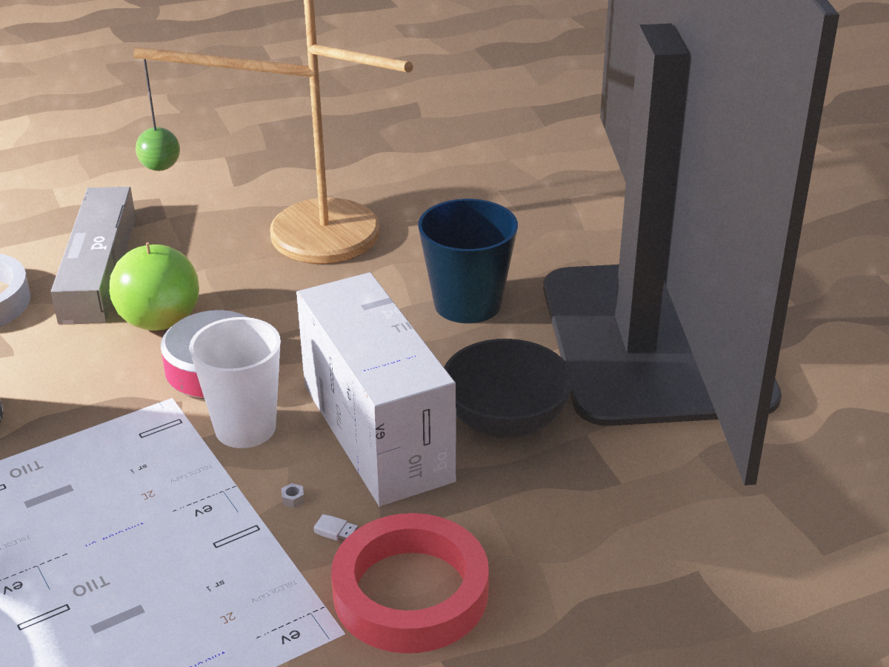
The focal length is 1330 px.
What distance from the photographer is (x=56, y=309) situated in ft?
3.83

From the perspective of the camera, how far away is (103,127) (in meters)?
1.48

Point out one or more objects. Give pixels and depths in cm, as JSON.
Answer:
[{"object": "cup", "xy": [467, 272], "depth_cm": 113.3}]

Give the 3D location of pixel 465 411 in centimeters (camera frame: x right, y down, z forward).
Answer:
(1.6, 6.0, 101.7)

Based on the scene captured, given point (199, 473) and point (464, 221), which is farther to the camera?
point (464, 221)

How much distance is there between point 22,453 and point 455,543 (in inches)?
14.19

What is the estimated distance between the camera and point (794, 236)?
77.5 cm

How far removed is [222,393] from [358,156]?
487 millimetres

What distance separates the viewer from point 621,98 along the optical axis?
1217mm

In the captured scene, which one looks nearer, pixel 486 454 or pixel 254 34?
pixel 486 454

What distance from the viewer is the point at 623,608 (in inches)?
35.72

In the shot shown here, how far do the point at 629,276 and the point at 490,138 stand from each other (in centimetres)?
40.8

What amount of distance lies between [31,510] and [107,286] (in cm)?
26.7

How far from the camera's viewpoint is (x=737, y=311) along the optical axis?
2.898 ft

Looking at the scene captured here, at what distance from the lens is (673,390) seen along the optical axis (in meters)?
1.08

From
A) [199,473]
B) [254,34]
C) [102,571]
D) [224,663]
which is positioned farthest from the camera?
[254,34]

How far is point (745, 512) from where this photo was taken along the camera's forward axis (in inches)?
38.64

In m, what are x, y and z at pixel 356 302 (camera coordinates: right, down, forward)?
(-0.068, -0.024, 1.035)
